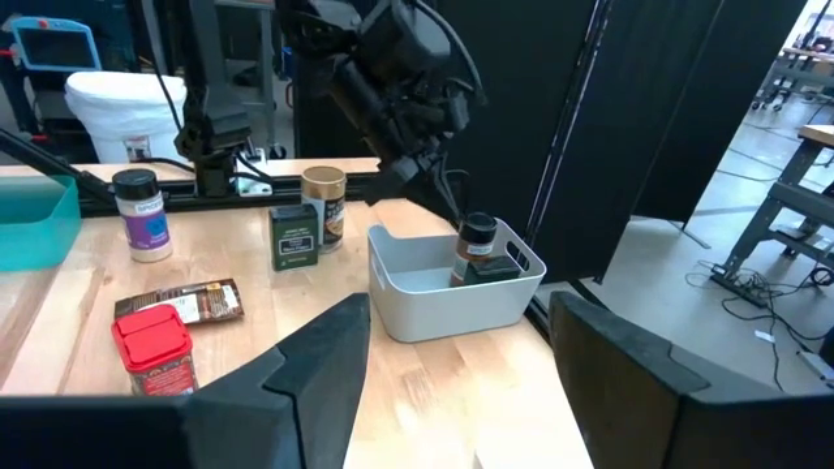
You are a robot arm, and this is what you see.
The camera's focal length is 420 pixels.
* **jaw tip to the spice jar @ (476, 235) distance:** 0.395 meters
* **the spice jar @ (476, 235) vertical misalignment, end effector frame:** 0.118 meters down
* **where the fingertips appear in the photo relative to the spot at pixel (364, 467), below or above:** above
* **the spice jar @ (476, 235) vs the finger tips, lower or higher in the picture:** higher
